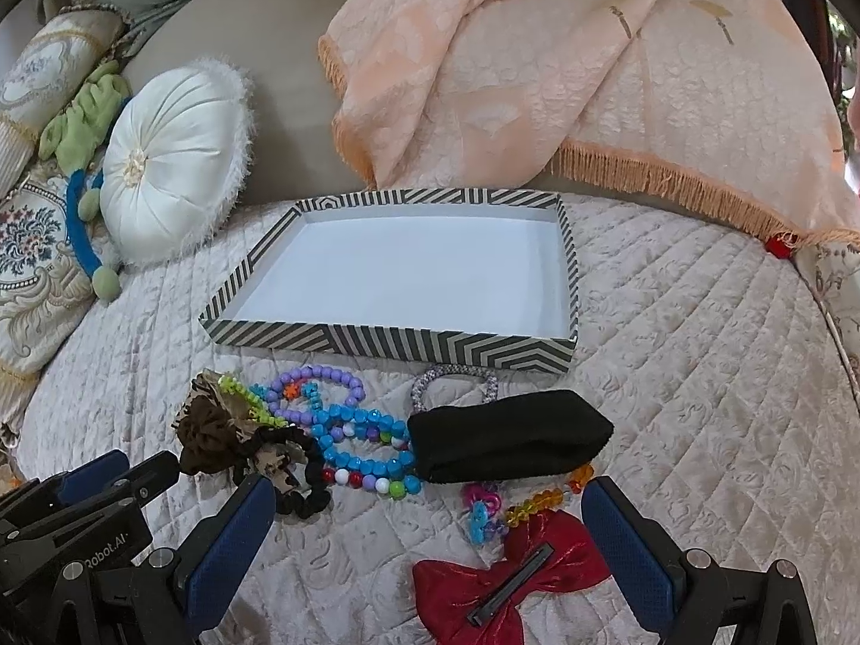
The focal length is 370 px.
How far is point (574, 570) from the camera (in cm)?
15.4
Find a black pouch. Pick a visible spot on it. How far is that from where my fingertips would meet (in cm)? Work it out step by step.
Where the fingertips would meet: pixel (424, 476), depth ≈ 12.9 cm
Black pouch: pixel (546, 432), depth ≈ 18.1 cm
Forward = object depth - fingertip depth = 18.1 - 12.9 = 5.2 cm
Right of the fingertips ≈ 6.3 cm
Down from the fingertips ≈ -0.7 cm
Straight-line distance = √(forward² + right² + down²) = √(5.2² + 6.3² + (-0.7)²) = 8.2 cm
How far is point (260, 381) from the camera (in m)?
0.29
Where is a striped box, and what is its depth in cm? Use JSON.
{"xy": [539, 354], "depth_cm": 24.5}
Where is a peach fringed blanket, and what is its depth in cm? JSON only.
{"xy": [615, 105], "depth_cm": 30.0}
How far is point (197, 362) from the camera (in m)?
0.32
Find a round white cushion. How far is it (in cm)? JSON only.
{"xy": [175, 158], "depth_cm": 39.2}
